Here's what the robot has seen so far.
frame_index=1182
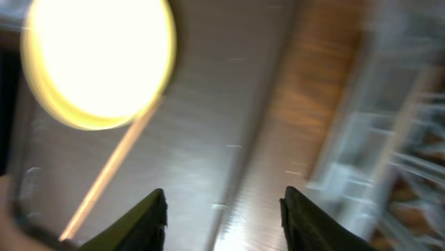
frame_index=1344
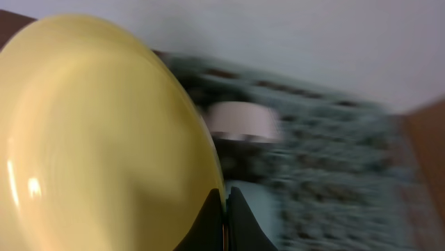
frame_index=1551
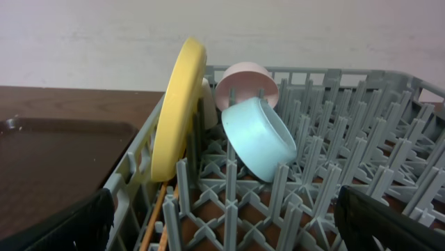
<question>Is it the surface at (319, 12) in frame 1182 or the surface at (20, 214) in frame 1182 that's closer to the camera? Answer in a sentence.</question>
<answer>I'd say the surface at (319, 12) in frame 1182.</answer>
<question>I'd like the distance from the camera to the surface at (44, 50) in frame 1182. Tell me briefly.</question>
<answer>Maybe 28 centimetres.</answer>
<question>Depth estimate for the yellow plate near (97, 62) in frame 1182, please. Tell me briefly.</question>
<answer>Close to 28 centimetres.</answer>
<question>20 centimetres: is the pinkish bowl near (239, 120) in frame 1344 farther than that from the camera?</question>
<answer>yes</answer>
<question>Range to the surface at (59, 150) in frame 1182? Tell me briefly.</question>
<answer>Looks like 30 centimetres.</answer>
